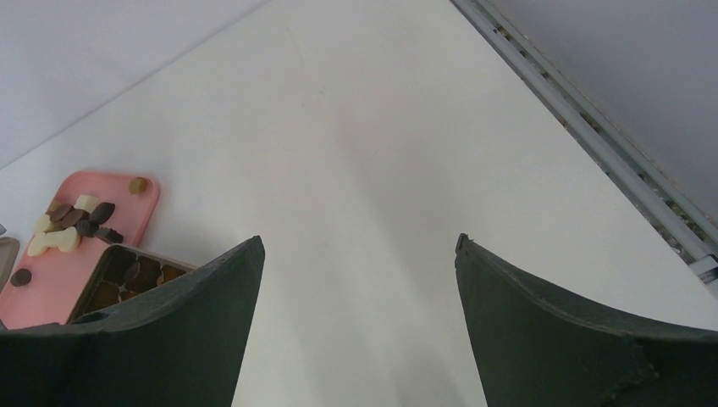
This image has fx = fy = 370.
(1) camera to the point at column 110, row 127 distance pls
Roughly is fine.
Solution: 25in
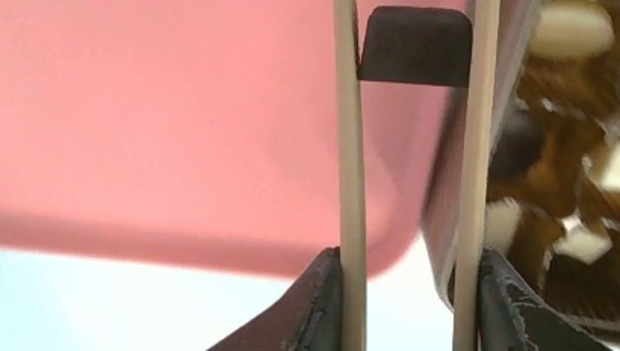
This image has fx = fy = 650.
(2) camera to the point at column 14, row 298 distance pls
Roughly is fine.
Solution: 13in
